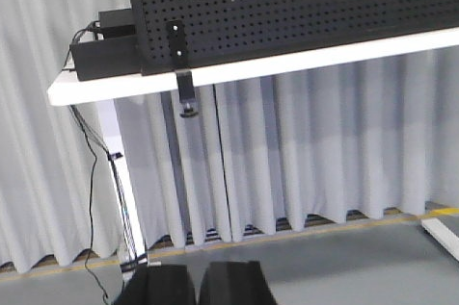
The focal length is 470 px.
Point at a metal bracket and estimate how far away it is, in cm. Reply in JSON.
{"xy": [175, 27], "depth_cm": 88.1}
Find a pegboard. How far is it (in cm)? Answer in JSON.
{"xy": [243, 12], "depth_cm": 88.3}
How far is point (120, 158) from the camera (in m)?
1.204
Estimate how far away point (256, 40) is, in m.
0.905
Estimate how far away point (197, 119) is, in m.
1.660
